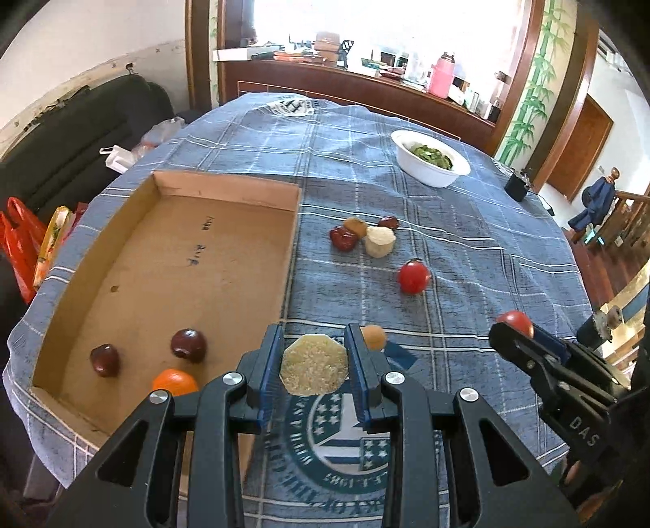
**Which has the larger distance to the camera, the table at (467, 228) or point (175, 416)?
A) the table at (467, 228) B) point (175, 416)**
A) the table at (467, 228)

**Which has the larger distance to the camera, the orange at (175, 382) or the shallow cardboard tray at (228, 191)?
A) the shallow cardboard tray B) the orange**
A) the shallow cardboard tray

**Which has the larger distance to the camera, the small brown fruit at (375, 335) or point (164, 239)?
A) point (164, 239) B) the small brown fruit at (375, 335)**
A) point (164, 239)

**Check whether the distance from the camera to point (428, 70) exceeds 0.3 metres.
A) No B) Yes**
B) Yes

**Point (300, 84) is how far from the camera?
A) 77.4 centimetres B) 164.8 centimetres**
A) 77.4 centimetres

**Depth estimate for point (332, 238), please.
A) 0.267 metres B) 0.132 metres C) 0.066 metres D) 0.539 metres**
A) 0.267 metres

